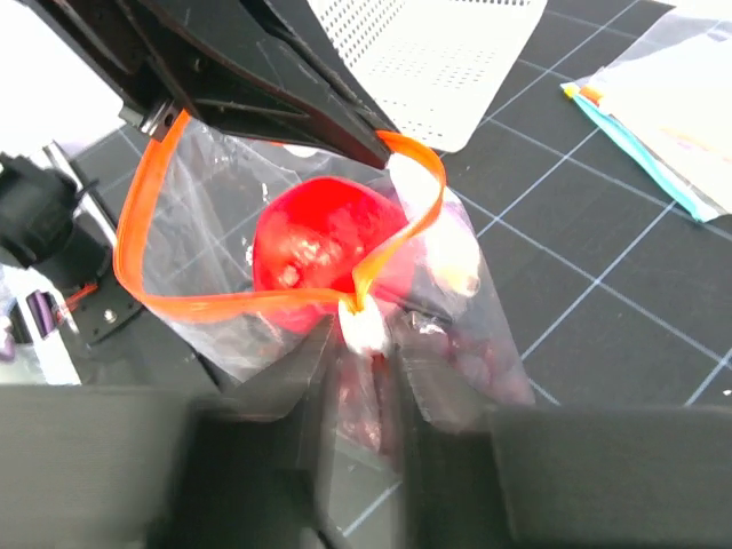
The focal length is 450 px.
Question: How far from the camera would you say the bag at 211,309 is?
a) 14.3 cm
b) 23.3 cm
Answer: a) 14.3 cm

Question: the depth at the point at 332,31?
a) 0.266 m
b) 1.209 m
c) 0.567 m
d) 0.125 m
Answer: c) 0.567 m

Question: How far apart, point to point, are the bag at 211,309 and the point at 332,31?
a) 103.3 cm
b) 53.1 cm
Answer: b) 53.1 cm

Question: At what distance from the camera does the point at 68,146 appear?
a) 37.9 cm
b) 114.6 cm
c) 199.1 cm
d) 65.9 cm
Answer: d) 65.9 cm

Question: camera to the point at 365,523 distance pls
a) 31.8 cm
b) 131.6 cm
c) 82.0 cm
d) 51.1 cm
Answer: a) 31.8 cm

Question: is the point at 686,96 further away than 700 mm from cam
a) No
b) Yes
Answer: a) No

